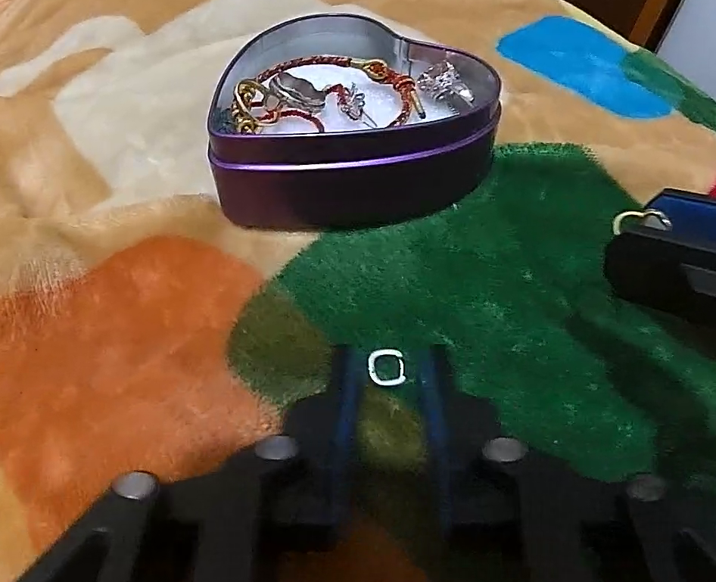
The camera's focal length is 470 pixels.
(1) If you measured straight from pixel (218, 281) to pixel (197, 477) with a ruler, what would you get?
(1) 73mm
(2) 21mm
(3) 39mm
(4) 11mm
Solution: (1) 73mm
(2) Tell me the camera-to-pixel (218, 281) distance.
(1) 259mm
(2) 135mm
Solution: (2) 135mm
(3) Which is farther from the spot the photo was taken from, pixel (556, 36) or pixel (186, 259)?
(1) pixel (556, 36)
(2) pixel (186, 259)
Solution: (1) pixel (556, 36)
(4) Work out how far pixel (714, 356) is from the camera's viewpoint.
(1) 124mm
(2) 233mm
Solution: (1) 124mm
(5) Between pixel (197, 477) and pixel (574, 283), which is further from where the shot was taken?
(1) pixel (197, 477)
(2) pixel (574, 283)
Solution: (2) pixel (574, 283)
